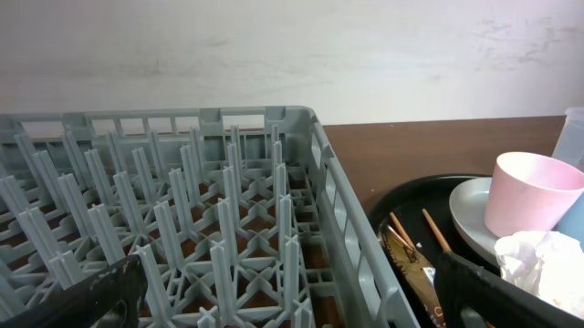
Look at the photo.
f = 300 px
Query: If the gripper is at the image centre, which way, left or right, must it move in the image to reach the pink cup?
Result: Right
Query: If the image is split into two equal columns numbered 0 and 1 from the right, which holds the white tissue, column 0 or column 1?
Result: Column 0
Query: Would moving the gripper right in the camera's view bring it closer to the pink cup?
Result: Yes
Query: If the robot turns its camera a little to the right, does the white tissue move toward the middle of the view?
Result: Yes
